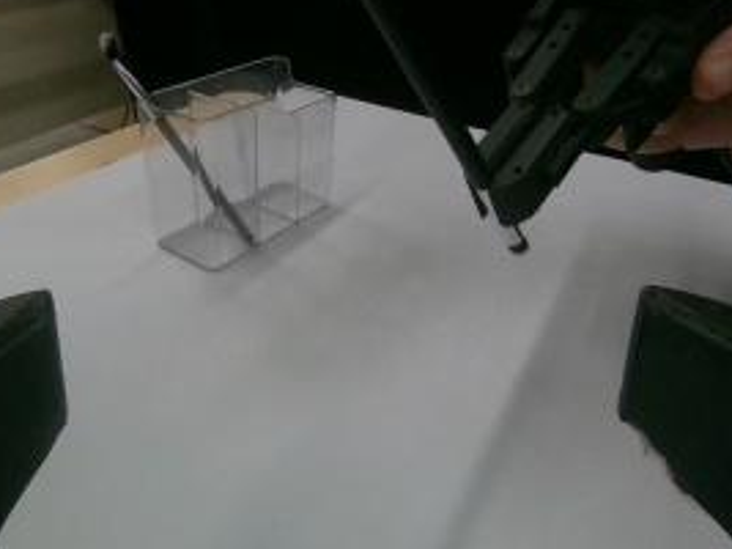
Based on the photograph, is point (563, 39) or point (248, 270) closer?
point (563, 39)

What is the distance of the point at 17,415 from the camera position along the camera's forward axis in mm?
72

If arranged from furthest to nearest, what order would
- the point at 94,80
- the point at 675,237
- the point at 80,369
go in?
the point at 94,80 → the point at 675,237 → the point at 80,369

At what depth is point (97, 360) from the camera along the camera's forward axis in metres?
0.293

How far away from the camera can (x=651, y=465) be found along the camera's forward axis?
278 mm

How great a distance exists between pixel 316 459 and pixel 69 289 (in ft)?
0.624

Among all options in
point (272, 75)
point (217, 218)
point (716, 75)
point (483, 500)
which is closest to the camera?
point (716, 75)

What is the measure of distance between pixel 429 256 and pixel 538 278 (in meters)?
0.069

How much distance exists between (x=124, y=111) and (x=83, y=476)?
1.744 metres

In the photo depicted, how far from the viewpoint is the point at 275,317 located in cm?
33.7

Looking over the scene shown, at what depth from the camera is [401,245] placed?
0.412 m

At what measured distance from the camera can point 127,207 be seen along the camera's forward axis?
0.428m

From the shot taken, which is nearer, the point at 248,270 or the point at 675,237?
the point at 248,270

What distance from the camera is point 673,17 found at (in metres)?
0.223

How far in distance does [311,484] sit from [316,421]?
3.4 centimetres

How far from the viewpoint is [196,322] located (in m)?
0.327

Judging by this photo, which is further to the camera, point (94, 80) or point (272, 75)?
point (94, 80)

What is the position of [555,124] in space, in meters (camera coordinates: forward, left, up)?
(0.219, -0.065, 0.052)

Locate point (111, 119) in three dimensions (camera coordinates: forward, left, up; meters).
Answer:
(1.708, 0.771, 0.469)

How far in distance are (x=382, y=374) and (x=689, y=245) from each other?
0.863 feet

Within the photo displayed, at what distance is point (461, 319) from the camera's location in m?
0.351

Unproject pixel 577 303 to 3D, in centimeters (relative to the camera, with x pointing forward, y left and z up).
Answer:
(37.5, -12.4, -1.7)

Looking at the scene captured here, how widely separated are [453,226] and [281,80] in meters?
0.162
